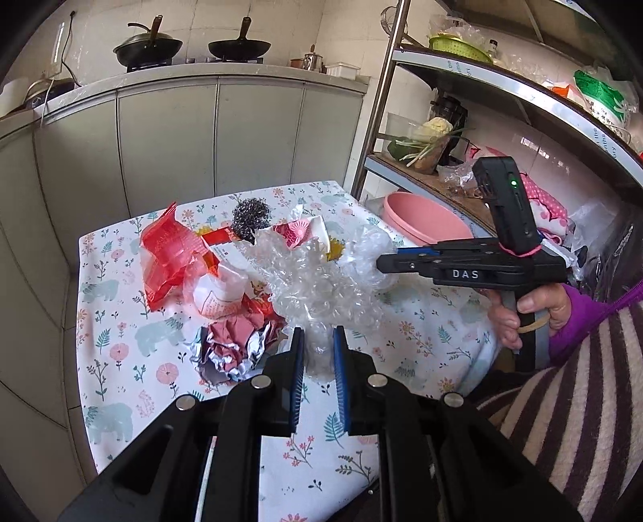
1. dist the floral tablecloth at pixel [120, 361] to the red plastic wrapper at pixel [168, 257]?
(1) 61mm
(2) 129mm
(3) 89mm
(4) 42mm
2
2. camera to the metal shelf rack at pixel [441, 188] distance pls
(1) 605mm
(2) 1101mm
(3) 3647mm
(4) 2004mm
1
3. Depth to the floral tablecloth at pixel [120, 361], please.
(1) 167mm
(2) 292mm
1
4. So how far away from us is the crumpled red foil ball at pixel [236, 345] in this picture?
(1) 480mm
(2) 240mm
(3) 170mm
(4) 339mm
3
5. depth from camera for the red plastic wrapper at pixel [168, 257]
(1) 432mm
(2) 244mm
2
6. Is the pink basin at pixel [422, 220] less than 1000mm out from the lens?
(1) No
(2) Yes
2
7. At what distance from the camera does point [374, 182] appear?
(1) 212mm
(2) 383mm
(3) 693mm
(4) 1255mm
4
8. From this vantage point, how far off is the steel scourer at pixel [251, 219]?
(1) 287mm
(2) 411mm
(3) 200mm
1
